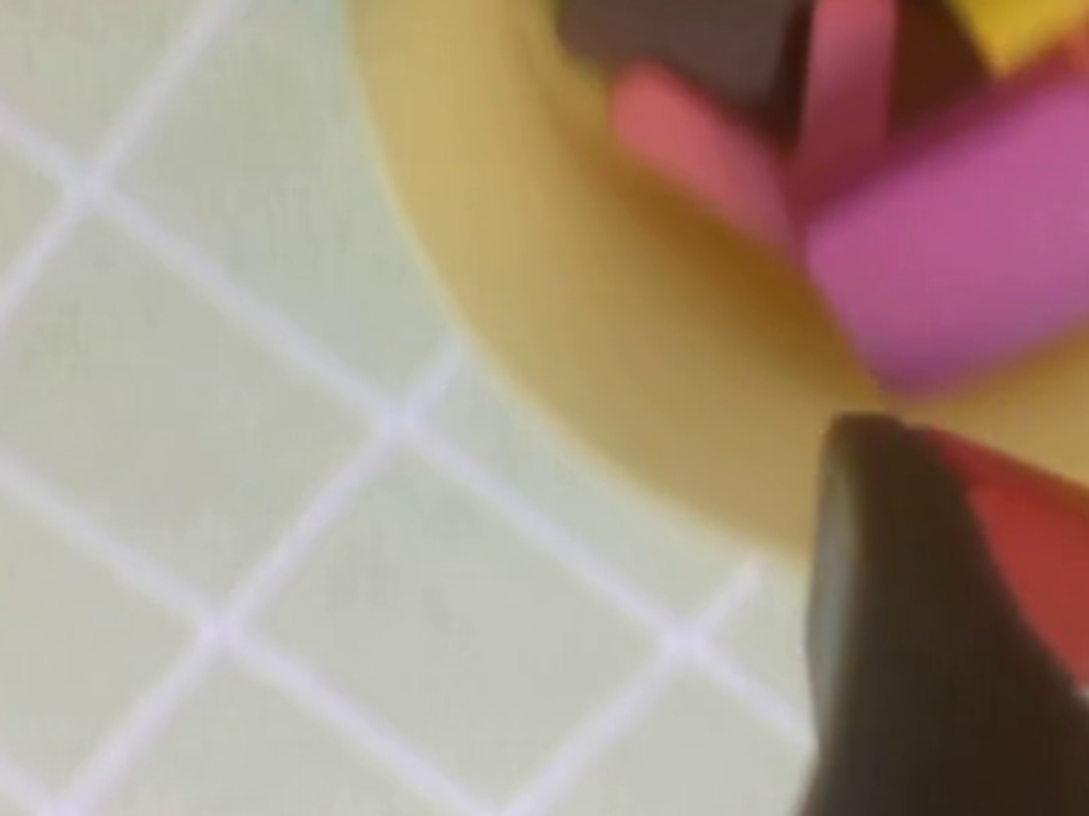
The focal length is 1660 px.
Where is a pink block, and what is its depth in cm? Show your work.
Location: (1013, 221)
Endpoints: (927, 130), (1043, 340)
Size in pixels = √((1043 - 927)² + (340 - 130)²) = 240 px
Physical size ≈ 2.7 cm
Depth = focal length · physical size / size in pixels = 1660 · 2.7 / 240 = 18.7 cm
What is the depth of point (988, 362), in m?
0.188
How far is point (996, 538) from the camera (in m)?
0.124
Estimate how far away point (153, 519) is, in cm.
22.7
